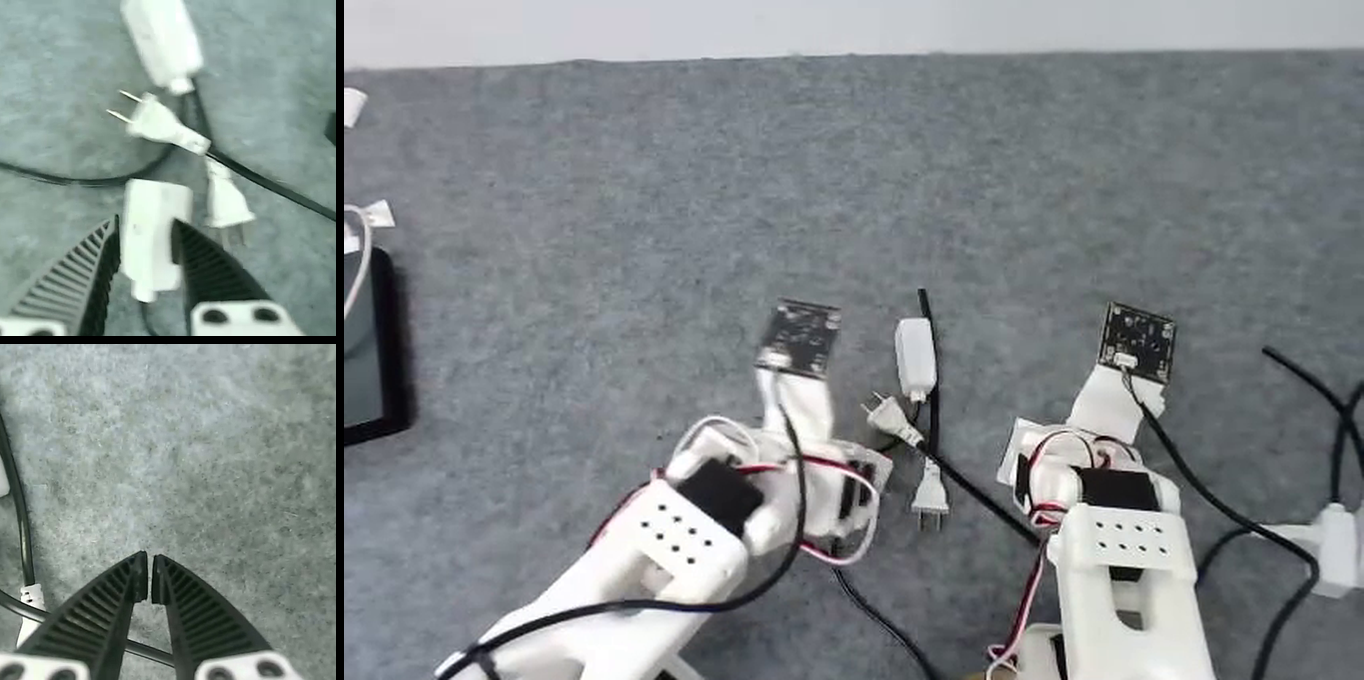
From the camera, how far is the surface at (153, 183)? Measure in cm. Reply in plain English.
Looking through the camera, the surface at (153, 183) is about 14.5 cm away.
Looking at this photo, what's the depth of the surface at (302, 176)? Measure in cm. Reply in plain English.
The surface at (302, 176) is at a depth of 20.2 cm.
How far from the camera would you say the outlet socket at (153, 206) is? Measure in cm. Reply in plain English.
From the viewpoint of this photo, the outlet socket at (153, 206) is 14.2 cm away.
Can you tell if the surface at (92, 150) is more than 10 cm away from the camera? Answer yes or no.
yes
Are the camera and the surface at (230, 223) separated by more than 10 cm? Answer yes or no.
yes
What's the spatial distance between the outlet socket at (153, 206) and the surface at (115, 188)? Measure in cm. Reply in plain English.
The distance of the outlet socket at (153, 206) from the surface at (115, 188) is about 3.5 cm.
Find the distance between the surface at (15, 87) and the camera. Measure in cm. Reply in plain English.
The z-distance from the camera to the surface at (15, 87) is 15.9 cm.
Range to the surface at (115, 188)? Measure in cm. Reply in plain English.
From the viewpoint of this photo, the surface at (115, 188) is 16.9 cm away.
